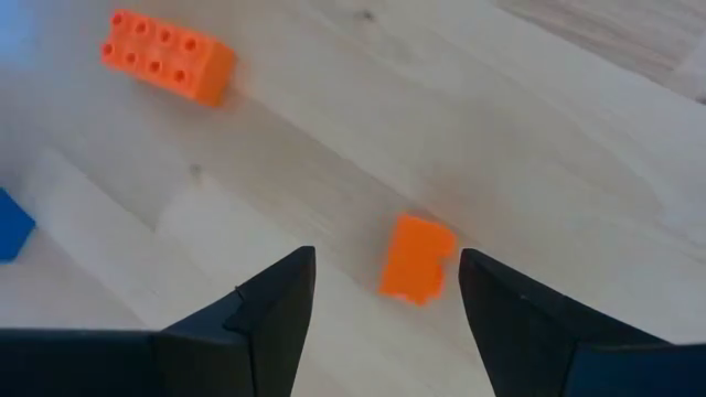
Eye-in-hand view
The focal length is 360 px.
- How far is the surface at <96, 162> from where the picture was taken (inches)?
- roughly 8.6 in
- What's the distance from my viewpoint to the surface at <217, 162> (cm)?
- roughly 19.6 cm
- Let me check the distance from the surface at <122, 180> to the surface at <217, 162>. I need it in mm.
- roughly 67 mm
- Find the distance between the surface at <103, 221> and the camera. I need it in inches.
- roughly 8.5 in
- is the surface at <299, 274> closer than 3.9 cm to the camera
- no
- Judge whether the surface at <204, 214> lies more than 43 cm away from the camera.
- no
